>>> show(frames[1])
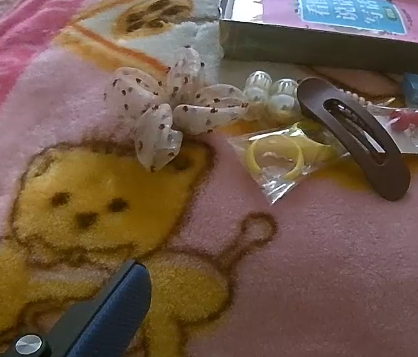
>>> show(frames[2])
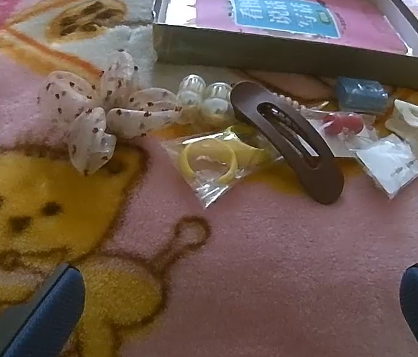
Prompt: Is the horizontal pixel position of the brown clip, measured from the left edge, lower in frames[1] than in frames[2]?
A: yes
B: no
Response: B

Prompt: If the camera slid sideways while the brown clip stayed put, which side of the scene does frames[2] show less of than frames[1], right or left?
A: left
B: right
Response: A

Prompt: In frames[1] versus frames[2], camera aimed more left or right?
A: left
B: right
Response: A

